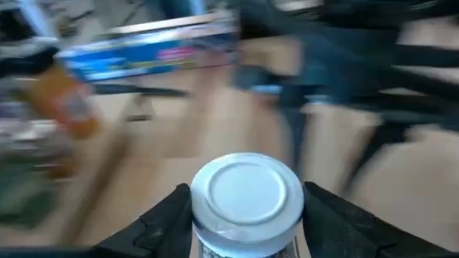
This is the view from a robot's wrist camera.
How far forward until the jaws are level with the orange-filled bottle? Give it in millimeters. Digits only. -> 193
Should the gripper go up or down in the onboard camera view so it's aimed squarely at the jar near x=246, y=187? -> up
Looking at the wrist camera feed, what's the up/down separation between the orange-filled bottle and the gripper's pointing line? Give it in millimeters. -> 13 up
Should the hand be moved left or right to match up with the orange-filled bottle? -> left
